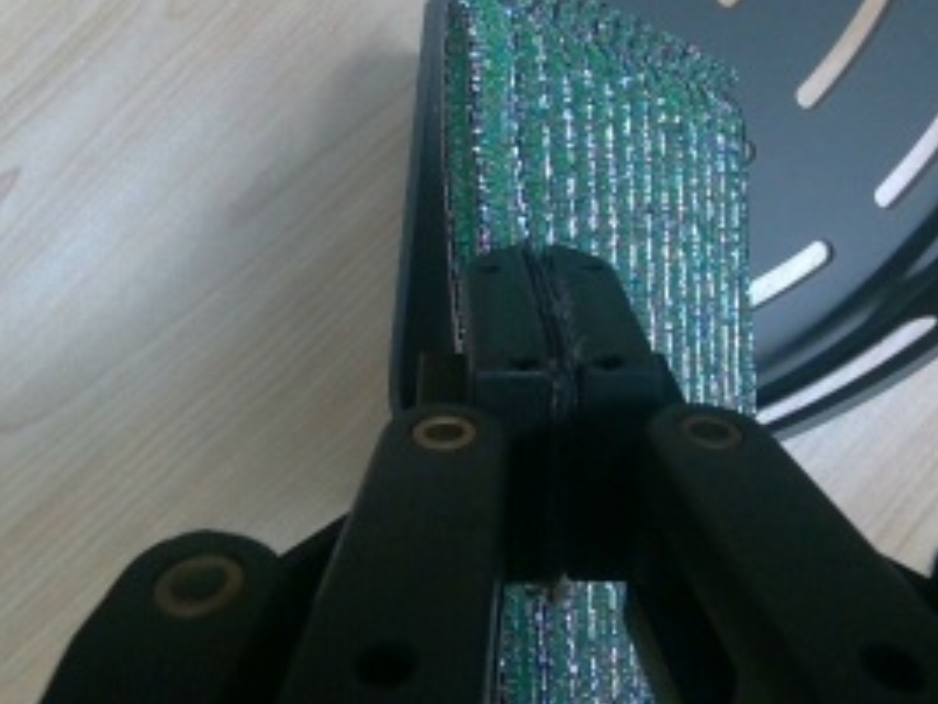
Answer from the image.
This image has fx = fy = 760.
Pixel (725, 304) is 65 mm above the table.
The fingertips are 116 mm off the table.
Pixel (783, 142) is 0 mm above the table.
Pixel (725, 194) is 62 mm above the table.
